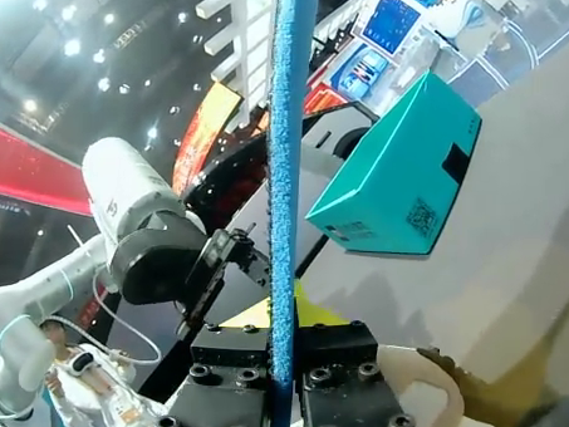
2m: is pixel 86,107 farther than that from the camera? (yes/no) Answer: Yes
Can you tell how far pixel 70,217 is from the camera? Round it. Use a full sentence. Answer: The image puts pixel 70,217 at a depth of 4.8m.
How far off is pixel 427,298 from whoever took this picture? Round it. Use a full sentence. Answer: Pixel 427,298 is at a depth of 0.3m.
